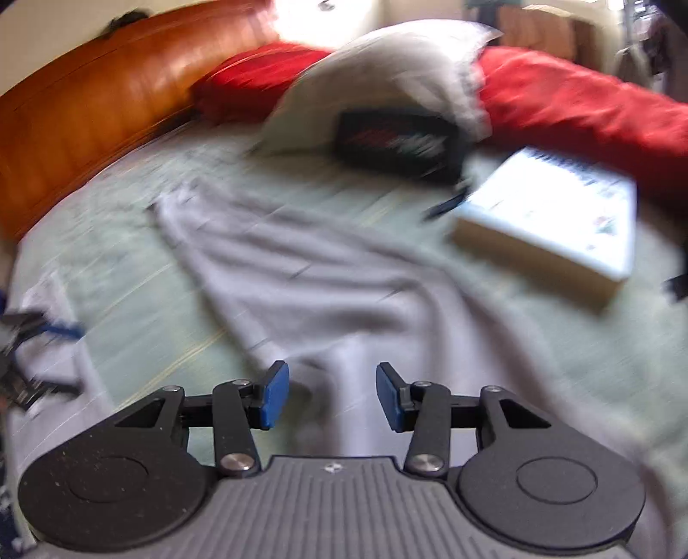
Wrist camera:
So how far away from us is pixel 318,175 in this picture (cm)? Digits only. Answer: 45.2
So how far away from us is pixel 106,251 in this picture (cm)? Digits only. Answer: 41.7
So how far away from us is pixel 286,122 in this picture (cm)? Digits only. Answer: 53.1
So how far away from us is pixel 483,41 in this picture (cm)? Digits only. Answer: 58.8
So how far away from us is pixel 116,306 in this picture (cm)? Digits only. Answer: 31.5
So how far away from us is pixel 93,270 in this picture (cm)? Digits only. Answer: 38.6
